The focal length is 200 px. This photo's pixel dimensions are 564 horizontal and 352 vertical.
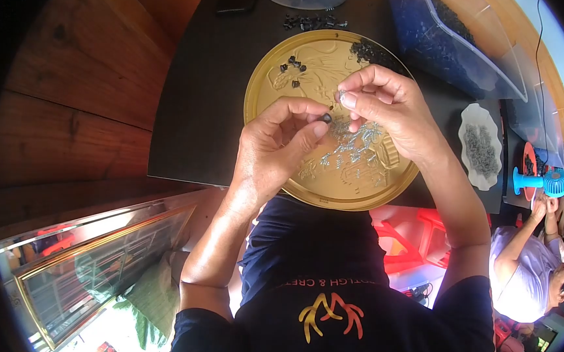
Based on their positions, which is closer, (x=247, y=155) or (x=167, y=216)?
(x=247, y=155)

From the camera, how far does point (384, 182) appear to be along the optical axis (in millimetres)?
281

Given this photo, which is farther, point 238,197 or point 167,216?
point 167,216

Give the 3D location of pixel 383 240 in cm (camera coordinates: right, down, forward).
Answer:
(56.5, 36.1, 97.1)

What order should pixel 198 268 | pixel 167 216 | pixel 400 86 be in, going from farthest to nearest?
pixel 167 216, pixel 198 268, pixel 400 86

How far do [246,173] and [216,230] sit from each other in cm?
9.1

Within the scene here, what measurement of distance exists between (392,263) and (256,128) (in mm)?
643

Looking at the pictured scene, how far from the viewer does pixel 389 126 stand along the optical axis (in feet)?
0.55

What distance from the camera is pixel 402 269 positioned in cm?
55.3

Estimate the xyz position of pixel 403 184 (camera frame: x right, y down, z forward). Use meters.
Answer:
(0.193, 0.013, 0.279)

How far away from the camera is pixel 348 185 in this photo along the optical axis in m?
0.28

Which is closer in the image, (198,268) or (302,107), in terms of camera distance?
(302,107)

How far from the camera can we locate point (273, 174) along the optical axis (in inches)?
7.42

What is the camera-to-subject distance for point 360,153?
0.28 metres

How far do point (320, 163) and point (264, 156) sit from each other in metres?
0.12

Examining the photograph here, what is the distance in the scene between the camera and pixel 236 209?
8.30 inches

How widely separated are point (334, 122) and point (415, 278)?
23.95 inches

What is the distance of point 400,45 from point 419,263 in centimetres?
70.5

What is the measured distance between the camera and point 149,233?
0.54m

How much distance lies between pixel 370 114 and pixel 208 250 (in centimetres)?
25.9

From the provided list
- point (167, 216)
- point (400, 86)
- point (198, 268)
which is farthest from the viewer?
point (167, 216)

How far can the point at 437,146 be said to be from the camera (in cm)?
15.9

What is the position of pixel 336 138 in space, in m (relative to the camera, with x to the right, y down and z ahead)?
(0.078, -0.055, 0.280)
